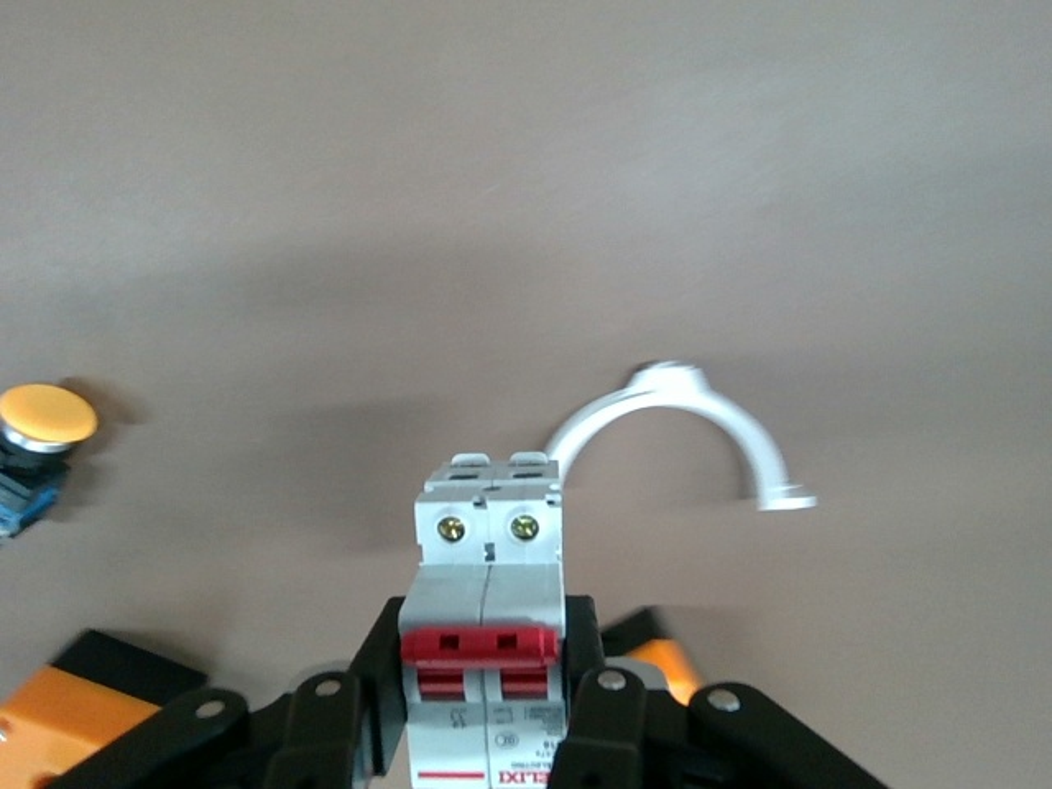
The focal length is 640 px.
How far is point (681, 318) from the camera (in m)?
0.316
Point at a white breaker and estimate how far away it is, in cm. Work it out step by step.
Position in the image: (484, 609)
Edges: (400, 622), (564, 619)
Size in pixels = √((564 − 400)² + (622 − 619)²) = 164 px
True size ≈ 3.6 cm
Distance from the camera = focal length × true size ÷ size in pixels = 640 × 3.6 ÷ 164 = 14.0 cm
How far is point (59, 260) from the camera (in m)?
0.305
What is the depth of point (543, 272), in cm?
30.9
